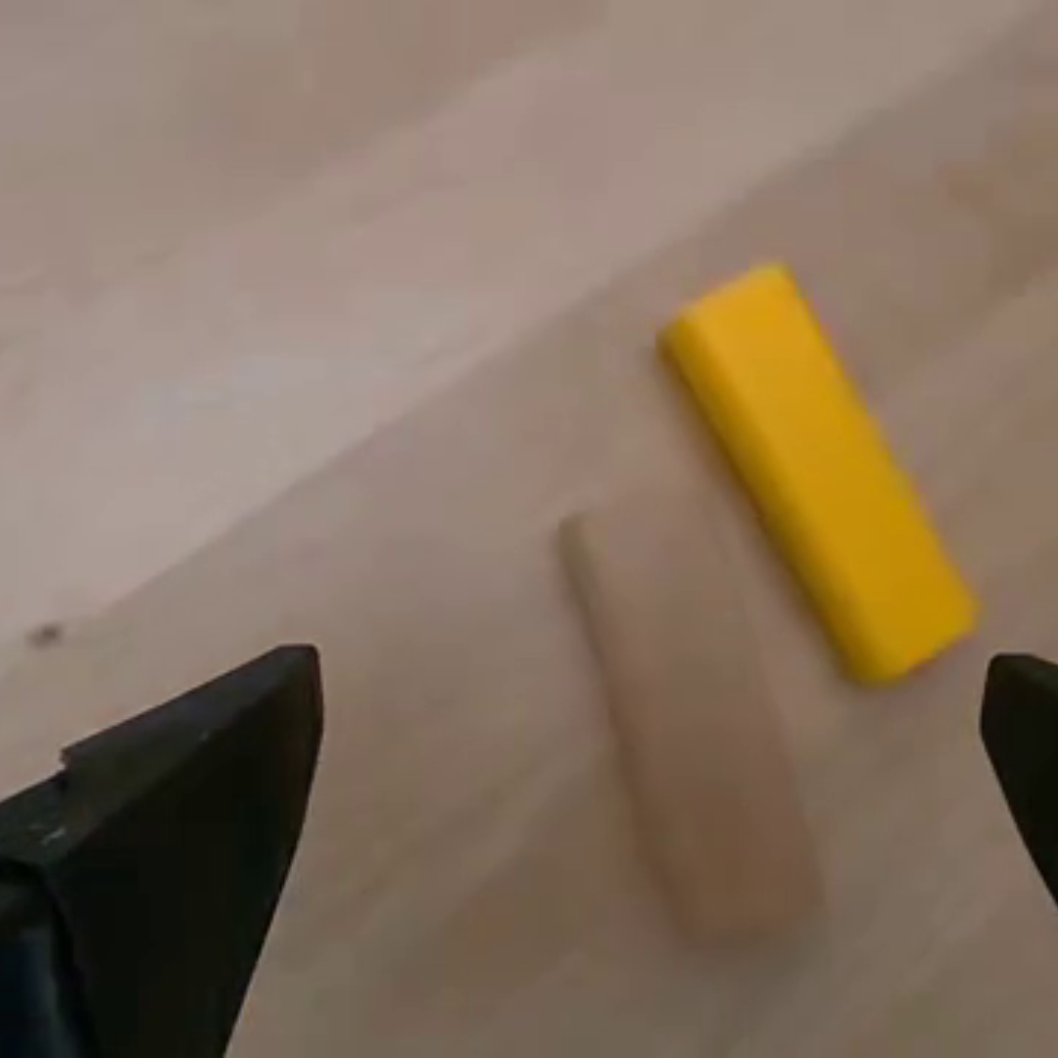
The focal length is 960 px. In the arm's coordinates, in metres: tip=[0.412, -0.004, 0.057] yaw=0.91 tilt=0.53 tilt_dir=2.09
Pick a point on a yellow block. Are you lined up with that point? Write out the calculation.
Yellow block: pixel (824, 468)
Spot straight below the gripper: (550, 691)
Gap right in the image ≈ 0.046 m
Gap up in the image ≈ 0.040 m
Image right, in the arm's axes = (cos(yaw), sin(yaw)) = (cos(0.91), sin(0.91)) = (0.614, 0.790)
Image up, in the arm's axes = (-sin(yaw), cos(yaw)) = (-0.790, 0.614)
Move = gap right × image right + gap up × image up = 0.046 × (0.614, 0.790) + 0.040 × (-0.790, 0.614) = (-0.003, 0.061) m
New position = tip + move = (0.412, -0.004) + (-0.003, 0.061) = (0.409, 0.057) m
Length of the move = √((-0.003)² + 0.061²) = 0.061 m
Lined up (within 0.02 m)? 0.061 ≥ 0.02, so no
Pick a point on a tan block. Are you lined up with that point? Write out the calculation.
Tan block: pixel (692, 730)
Spot straight below the gripper: (550, 691)
Gap right in the image ≈ 0.026 m
Gap up in the image ≈ -0.008 m
Image right, in the arm's axes = (cos(yaw), sin(yaw)) = (cos(0.91), sin(0.91)) = (0.614, 0.790)
Image up, in the arm's axes = (-sin(yaw), cos(yaw)) = (-0.790, 0.614)
Move = gap right × image right + gap up × image up = 0.026 × (0.614, 0.790) + (-0.008) × (-0.790, 0.614) = (0.022, 0.016) m
New position = tip + move = (0.412, -0.004) + (0.022, 0.016) = (0.434, 0.012) m
Length of the move = √(0.022² + 0.016²) = 0.027 m
Lined up (within 0.02 m)? 0.027 ≥ 0.02, so no
